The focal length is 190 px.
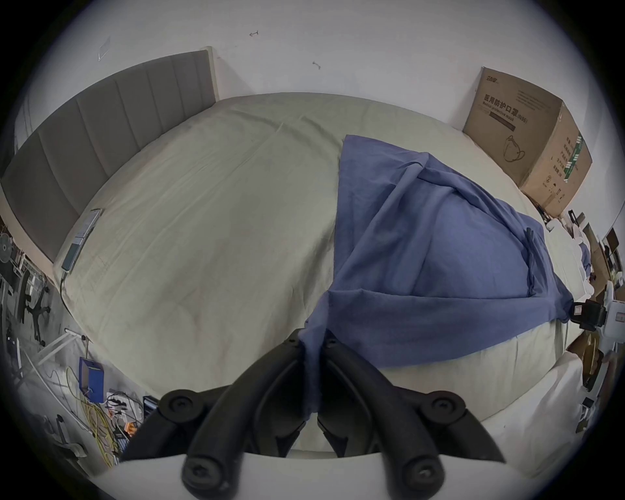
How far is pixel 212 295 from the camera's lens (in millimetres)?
152

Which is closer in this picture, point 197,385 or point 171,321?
point 197,385

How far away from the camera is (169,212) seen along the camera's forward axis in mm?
215

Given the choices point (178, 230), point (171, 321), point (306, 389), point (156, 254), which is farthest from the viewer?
point (178, 230)

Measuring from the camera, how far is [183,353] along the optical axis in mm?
120

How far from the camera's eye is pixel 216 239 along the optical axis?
0.188 metres

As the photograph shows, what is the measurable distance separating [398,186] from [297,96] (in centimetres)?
79.7

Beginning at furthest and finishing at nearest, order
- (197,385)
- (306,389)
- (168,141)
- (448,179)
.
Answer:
(168,141), (448,179), (197,385), (306,389)

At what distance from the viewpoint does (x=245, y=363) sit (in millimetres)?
122

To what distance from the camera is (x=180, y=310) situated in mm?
141

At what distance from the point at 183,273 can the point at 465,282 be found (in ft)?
0.996

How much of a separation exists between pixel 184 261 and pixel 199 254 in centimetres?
1.9

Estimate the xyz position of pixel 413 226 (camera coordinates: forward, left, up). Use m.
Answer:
(0.197, -0.119, 0.028)

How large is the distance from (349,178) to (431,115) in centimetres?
105.1

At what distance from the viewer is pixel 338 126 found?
0.397 m

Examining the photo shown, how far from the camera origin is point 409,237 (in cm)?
19.0

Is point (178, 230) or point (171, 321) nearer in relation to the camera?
point (171, 321)

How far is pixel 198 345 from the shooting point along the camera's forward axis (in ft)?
0.412

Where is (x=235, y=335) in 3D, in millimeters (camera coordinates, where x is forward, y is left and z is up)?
(134, 64, -70)

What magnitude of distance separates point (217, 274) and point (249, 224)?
0.225ft

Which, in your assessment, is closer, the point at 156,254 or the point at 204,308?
the point at 204,308

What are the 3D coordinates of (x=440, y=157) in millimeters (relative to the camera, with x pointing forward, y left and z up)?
(362, -328, 241)

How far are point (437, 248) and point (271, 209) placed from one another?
0.202m
